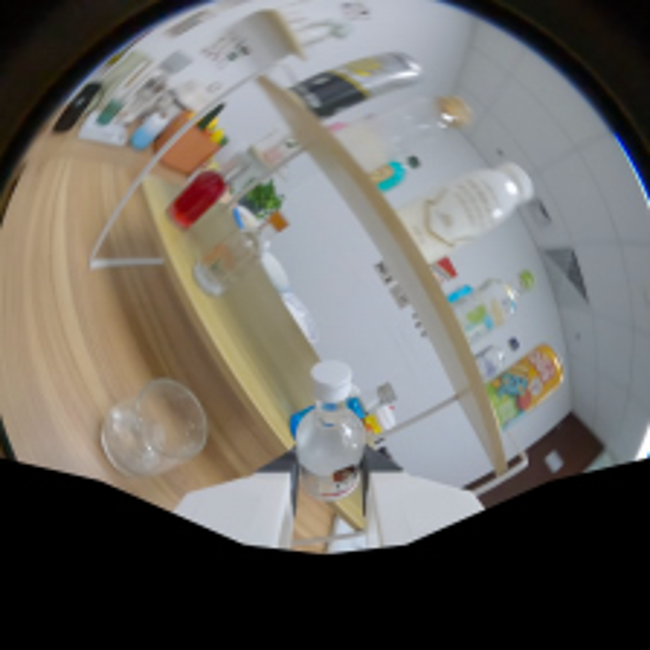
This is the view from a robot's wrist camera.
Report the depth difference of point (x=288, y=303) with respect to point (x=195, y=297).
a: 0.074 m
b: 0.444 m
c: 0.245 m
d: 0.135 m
b
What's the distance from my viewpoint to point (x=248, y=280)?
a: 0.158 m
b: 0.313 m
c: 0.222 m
b
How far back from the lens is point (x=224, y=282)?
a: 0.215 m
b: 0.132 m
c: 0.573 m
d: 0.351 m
a
